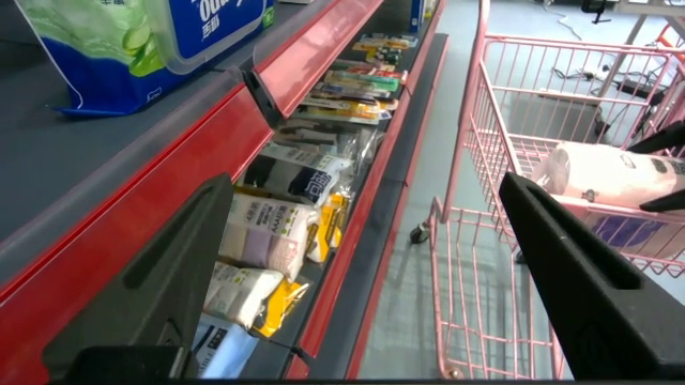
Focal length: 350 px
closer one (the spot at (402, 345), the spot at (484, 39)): the spot at (484, 39)
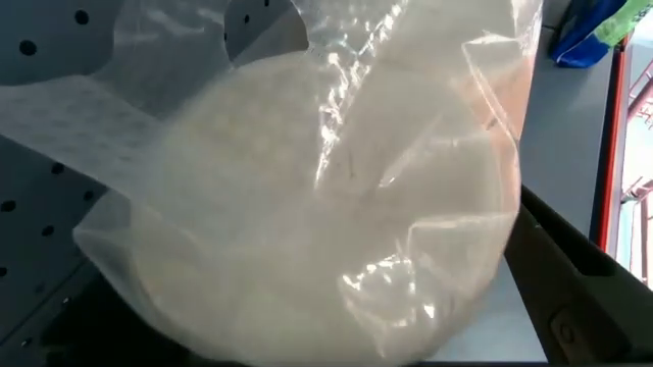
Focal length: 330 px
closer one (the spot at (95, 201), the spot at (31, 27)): the spot at (31, 27)
